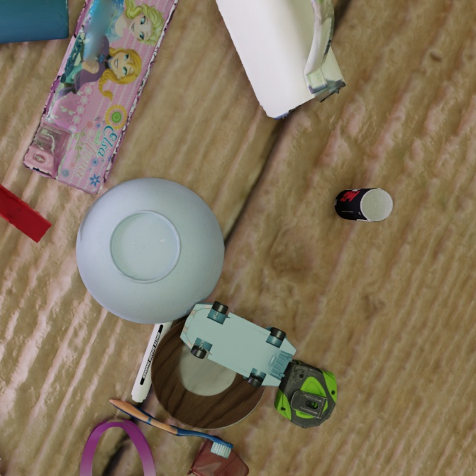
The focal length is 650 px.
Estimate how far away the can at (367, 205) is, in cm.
63.6
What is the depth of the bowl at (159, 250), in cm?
62.4
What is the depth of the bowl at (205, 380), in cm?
66.9
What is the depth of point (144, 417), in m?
0.659
